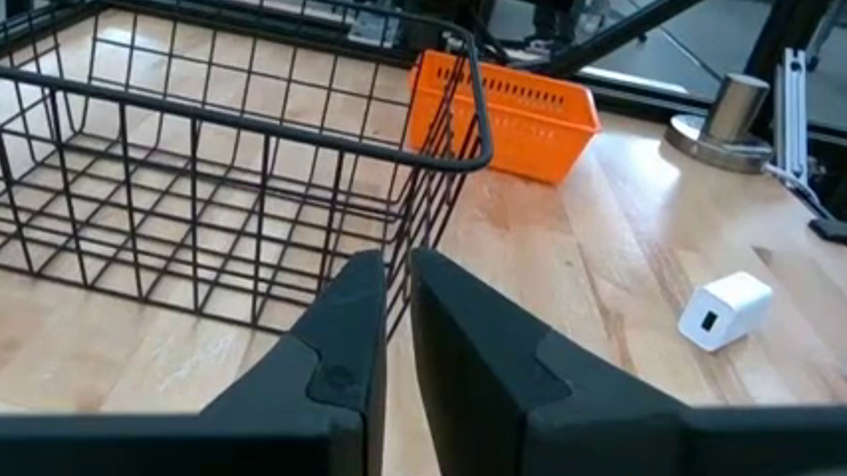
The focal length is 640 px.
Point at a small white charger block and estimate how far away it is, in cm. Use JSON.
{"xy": [726, 310], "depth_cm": 34.6}
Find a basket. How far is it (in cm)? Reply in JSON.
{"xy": [96, 118], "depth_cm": 48.4}
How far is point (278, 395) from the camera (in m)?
0.06
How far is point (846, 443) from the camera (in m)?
0.04
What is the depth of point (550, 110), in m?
0.58
